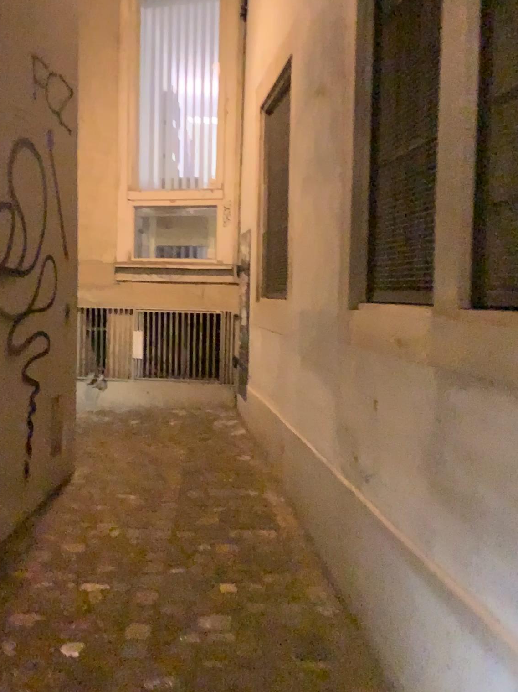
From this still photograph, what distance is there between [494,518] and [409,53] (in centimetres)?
145

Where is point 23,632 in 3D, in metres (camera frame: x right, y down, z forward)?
(-0.75, 0.91, 2.36)

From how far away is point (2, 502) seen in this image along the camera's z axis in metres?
2.96

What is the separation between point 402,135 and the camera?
2.27m

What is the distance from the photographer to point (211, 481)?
153 inches

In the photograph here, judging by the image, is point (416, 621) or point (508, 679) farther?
point (416, 621)

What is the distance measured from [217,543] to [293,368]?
3.09ft

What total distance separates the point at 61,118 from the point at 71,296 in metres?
0.93

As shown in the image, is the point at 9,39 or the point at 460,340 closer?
the point at 460,340

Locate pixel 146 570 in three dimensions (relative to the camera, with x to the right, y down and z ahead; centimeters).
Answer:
(-44, 86, 284)

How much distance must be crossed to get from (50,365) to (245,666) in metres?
1.85

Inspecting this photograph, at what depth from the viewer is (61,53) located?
3.52 metres

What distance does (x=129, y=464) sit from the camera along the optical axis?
13.6 ft

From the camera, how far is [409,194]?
2199 millimetres

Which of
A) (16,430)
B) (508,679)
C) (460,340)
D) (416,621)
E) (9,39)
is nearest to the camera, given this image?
(508,679)

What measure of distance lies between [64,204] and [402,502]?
2411 millimetres

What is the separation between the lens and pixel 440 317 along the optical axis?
5.99ft

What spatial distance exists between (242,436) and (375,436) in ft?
8.18

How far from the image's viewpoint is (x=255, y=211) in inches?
192

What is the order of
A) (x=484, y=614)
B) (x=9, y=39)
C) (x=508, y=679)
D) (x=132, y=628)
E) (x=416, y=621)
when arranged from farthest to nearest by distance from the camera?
(x=9, y=39), (x=132, y=628), (x=416, y=621), (x=484, y=614), (x=508, y=679)

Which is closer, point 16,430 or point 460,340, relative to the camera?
point 460,340

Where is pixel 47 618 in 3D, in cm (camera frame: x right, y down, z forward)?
(-71, 90, 245)

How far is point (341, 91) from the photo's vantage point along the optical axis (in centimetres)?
282
